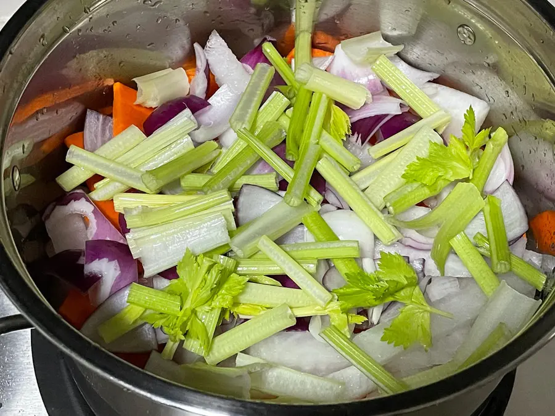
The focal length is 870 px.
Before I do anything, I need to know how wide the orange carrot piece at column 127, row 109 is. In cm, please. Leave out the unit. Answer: 2.4
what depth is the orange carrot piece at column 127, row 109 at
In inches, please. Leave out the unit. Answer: 18.4
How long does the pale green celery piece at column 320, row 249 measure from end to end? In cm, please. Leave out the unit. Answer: 5.3
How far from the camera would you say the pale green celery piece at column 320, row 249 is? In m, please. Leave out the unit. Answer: 0.421
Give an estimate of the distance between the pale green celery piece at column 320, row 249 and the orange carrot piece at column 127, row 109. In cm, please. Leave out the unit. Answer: 13.4
